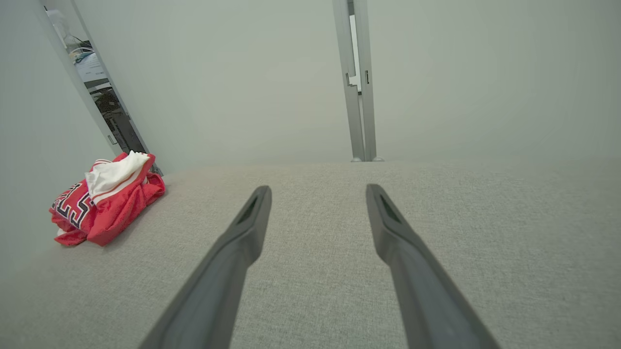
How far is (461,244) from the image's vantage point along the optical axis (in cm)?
24.4

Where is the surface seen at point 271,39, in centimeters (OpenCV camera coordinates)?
(-11.1, -38.5, 67.8)

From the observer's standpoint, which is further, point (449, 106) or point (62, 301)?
point (449, 106)

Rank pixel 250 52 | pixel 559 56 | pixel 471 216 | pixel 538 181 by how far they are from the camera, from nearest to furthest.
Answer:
pixel 471 216 < pixel 538 181 < pixel 559 56 < pixel 250 52

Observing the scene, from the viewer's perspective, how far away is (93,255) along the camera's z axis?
14.26 inches

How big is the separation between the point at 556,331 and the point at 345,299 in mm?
156

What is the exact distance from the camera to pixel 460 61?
1.831ft

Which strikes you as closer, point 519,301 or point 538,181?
point 519,301

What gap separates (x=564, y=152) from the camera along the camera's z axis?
1.875ft

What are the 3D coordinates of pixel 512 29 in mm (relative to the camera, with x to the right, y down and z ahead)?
(434, -311, 497)

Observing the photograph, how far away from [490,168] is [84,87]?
111.3cm

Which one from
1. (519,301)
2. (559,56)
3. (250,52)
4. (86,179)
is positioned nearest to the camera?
(519,301)

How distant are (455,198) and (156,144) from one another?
1.164m

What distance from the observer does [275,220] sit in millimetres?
337

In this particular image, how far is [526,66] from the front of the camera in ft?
1.705

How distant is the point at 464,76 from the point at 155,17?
0.943 m

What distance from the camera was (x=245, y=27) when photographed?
2.249ft

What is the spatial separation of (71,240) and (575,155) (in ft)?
3.590

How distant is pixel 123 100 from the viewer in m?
0.994

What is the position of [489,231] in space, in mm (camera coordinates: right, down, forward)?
(190, 61, 252)

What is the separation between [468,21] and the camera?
51.6 cm

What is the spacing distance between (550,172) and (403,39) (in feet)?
1.396

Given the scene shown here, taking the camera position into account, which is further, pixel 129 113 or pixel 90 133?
pixel 129 113
